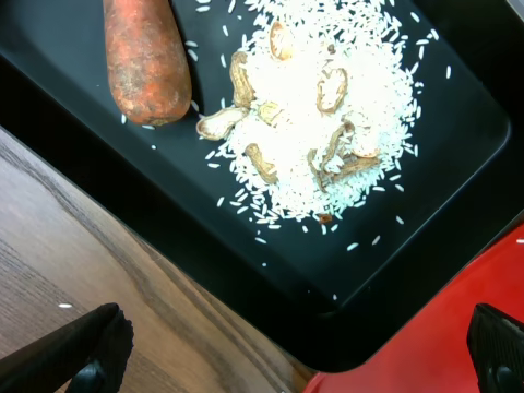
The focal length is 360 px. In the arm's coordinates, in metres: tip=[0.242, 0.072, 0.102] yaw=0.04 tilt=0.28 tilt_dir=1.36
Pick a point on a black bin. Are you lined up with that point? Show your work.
Black bin: pixel (463, 143)
Where the gripper would land: (284, 221)
Error right in the picture ≈ 0.102 m
Error up in the picture ≈ 0.045 m
Picture right, in the arm's axes = (cos(yaw), sin(yaw)) = (cos(0.04), sin(0.04)) = (0.999, 0.040)
Picture up, in the arm's axes = (-sin(yaw), cos(yaw)) = (-0.040, 0.999)
Move = error right * picture right + error up * picture up = 0.102 * (0.999, 0.040) + 0.045 * (-0.040, 0.999) = (0.100, 0.049) m
New position = tip + move = (0.242, 0.072) + (0.100, 0.049) = (0.342, 0.121) m
Length of the move = sqrt(0.100^2 + 0.049^2) = 0.111 m
Lined up (within 0.02 m)? 0.111 >= 0.02, so no
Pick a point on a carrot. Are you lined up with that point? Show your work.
Carrot: pixel (147, 59)
Where the gripper would land: (284, 221)
Error right in the picture ≈ -0.060 m
Error up in the picture ≈ 0.079 m
Picture right, in the arm's axes = (cos(yaw), sin(yaw)) = (cos(0.04), sin(0.04)) = (0.999, 0.040)
Picture up, in the arm's axes = (-sin(yaw), cos(yaw)) = (-0.040, 0.999)
Move = error right * picture right + error up * picture up = -0.060 * (0.999, 0.040) + 0.079 * (-0.040, 0.999) = (-0.063, 0.077) m
New position = tip + move = (0.242, 0.072) + (-0.063, 0.077) = (0.179, 0.149) m
Length of the move = sqrt((-0.063)^2 + 0.077^2) = 0.099 m
Lined up (within 0.02 m)? 0.099 >= 0.02, so no
